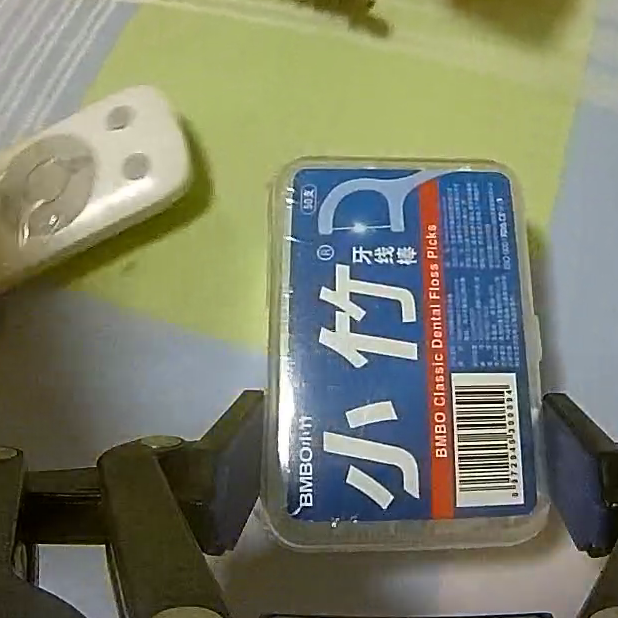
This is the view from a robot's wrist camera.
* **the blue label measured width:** 4.4cm
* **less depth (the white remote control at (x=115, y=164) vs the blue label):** the blue label
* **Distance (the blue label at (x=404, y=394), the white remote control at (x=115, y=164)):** 11.2cm
